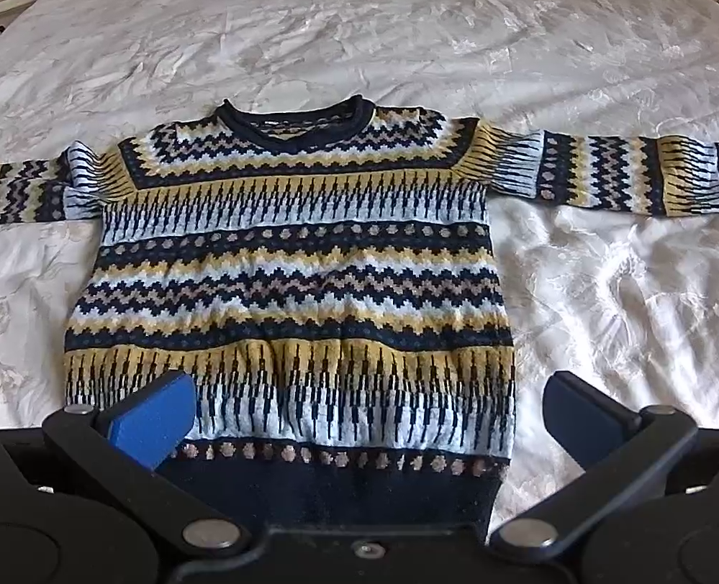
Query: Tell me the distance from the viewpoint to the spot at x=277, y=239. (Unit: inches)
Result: 19.1 inches.
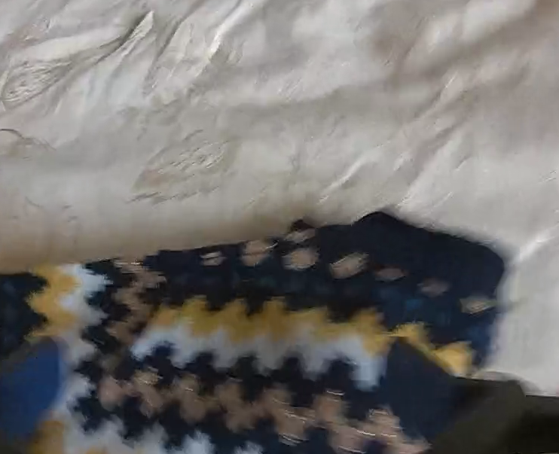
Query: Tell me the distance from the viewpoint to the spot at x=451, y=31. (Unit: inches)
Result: 12.9 inches.
